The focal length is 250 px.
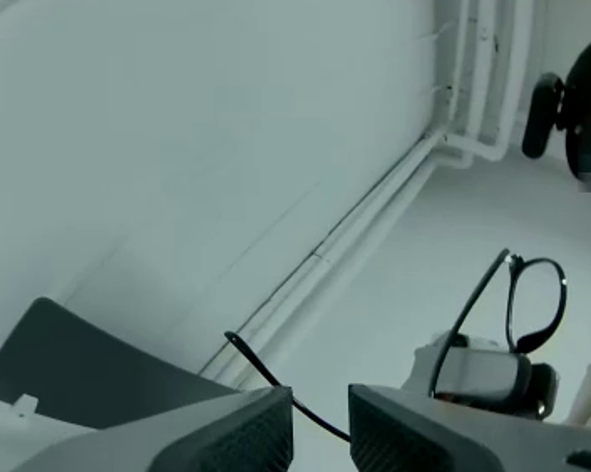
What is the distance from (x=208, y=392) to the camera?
60.0cm

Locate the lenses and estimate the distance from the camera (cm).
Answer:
[541,307], 77.3 cm

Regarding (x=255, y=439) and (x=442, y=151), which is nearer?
(x=255, y=439)

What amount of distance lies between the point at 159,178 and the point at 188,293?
311 mm

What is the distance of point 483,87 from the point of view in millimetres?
1155

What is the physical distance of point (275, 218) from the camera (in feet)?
2.625

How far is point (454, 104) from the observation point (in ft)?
4.496

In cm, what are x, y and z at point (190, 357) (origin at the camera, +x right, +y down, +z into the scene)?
(-33.7, 37.0, 71.0)

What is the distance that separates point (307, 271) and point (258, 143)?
0.495 m

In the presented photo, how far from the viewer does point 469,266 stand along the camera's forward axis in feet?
3.320

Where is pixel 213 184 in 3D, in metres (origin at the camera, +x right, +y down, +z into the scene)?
(-0.200, -0.126, 0.610)

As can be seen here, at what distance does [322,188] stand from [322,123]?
0.750 ft

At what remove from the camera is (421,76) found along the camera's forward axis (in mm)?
1198

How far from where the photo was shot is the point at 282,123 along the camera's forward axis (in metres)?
0.694

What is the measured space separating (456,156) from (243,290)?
1569 mm

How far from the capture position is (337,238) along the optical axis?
1030 mm

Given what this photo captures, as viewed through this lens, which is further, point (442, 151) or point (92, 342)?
point (442, 151)

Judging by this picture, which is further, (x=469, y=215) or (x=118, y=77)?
(x=469, y=215)
